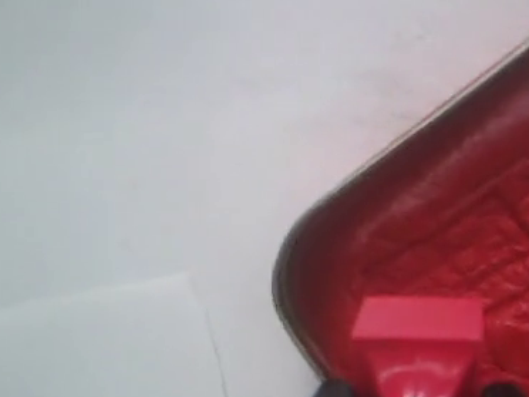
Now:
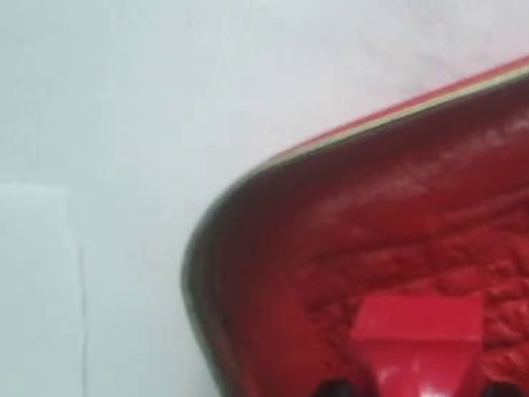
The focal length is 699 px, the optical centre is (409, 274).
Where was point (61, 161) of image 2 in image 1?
[179, 257]
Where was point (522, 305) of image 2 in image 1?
[517, 265]
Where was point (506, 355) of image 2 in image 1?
[517, 305]
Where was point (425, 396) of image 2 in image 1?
moved
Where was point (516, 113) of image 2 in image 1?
[467, 131]
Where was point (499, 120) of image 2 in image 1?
[457, 140]
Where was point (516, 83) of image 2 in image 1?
[460, 111]
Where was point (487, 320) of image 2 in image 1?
[494, 284]
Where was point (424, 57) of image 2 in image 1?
[396, 115]
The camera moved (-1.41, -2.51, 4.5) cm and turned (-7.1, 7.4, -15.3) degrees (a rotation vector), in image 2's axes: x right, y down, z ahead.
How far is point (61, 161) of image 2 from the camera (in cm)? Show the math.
Same point in image 1: (179, 257)
Lens distortion: small
With the camera's turn undone = (179, 257) rotated by (7.1, -7.4, 15.3) degrees = (96, 90)
Parallax in y = 90 - 161 = -71 px
Pixels from centre = 90 - 274 = -184 px
Depth = (focal length * move down - pixels from centre * move ahead) / parallax = (699 * (-2.51) - (-184) * 4.5) / (-71) = (-1754.49 - (-828)) / (-71) = -926.49 / (-71) = 13.0 cm
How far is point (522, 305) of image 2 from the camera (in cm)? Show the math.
Same point in image 1: (517, 265)
Lens distortion: small
With the camera's turn undone = (517, 265) rotated by (7.1, -7.4, 15.3) degrees = (437, 196)
Parallax in y = 196 - 305 = -109 px
Pixels from centre = 196 - 274 = -78 px
Depth = (focal length * move down - pixels from centre * move ahead) / parallax = (699 * (-2.51) - (-78) * 4.5) / (-109) = (-1754.49 - (-351)) / (-109) = -1403.49 / (-109) = 12.9 cm
